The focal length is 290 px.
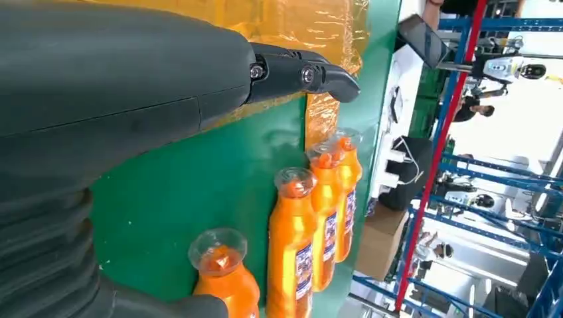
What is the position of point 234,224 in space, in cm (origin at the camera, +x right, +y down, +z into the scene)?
(-7.0, 8.6, 37.9)

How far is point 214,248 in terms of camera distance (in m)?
0.323

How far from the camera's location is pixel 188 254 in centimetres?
31.4

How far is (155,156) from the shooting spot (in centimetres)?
25.2

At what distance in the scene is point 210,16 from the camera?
0.838 feet

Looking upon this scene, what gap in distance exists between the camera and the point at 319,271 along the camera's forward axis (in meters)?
0.547

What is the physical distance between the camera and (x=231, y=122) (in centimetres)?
32.4

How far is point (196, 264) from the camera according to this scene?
308 mm

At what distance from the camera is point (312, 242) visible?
476 mm

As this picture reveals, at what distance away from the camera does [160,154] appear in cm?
25.6
